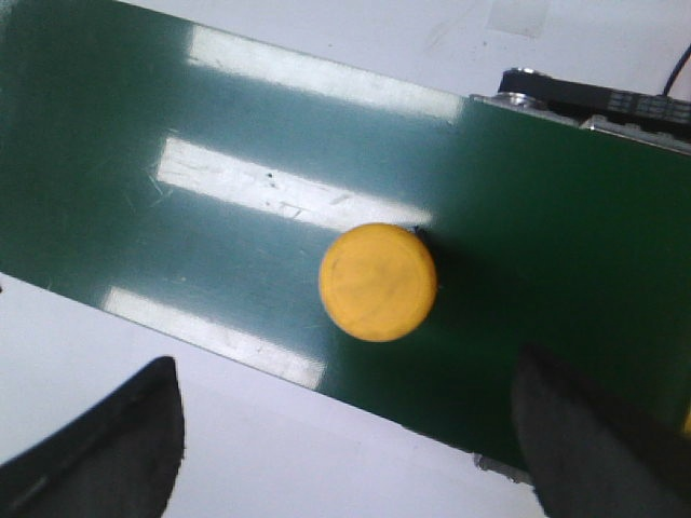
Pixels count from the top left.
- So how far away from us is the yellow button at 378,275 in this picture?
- about 6.8 inches
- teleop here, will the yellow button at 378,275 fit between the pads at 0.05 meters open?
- yes
